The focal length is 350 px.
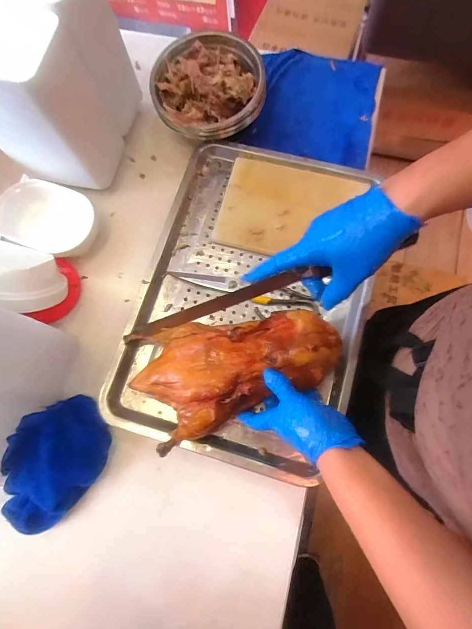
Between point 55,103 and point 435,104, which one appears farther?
point 435,104

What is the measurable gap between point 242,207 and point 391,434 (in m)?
0.40

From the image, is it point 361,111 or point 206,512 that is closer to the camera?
point 206,512

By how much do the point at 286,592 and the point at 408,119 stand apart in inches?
59.06

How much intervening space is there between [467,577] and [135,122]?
806mm

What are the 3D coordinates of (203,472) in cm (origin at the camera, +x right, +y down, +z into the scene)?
(-4.6, 23.2, 51.5)

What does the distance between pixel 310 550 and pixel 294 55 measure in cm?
138.5

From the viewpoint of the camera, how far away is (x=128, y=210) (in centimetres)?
63.4

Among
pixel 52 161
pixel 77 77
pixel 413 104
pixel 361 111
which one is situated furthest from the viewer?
pixel 413 104

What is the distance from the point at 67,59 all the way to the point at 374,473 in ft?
2.06

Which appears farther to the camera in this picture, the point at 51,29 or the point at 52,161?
the point at 52,161

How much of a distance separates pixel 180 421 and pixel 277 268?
0.768 feet

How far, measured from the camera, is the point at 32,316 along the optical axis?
0.52 m

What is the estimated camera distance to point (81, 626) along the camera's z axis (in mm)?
462

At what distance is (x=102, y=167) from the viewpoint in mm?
596

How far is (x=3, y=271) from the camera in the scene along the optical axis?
489 mm

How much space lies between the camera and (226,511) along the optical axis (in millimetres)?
505

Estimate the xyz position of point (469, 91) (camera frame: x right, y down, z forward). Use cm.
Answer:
(83.1, -79.5, 120.6)

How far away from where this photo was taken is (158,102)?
58.7 centimetres

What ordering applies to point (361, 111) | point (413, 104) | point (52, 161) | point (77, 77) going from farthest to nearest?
1. point (413, 104)
2. point (361, 111)
3. point (52, 161)
4. point (77, 77)

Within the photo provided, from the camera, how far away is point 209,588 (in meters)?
0.48

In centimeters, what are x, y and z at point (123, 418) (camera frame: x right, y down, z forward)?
(-15.6, 14.5, 49.2)

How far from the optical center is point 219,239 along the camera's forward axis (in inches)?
22.26
